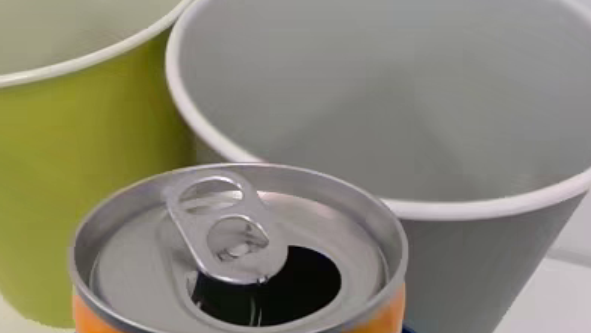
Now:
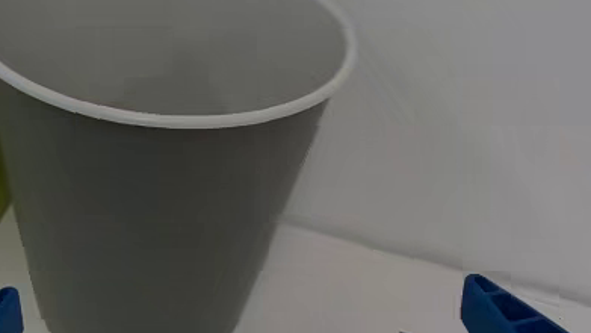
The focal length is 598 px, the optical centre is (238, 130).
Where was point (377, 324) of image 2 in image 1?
out of view
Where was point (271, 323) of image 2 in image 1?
out of view
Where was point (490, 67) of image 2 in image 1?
out of view
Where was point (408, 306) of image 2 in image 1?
out of view
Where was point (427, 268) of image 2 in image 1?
out of view
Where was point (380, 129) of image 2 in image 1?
out of view
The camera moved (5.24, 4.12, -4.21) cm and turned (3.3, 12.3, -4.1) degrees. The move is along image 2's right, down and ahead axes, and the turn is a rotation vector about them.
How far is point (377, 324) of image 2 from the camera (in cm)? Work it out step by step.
Match in image 1: out of view, so can't triangulate
Depth by eye ~ 45.9 cm
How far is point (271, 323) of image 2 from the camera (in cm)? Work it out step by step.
Match in image 1: out of view, so can't triangulate
Depth by eye ~ 44.5 cm
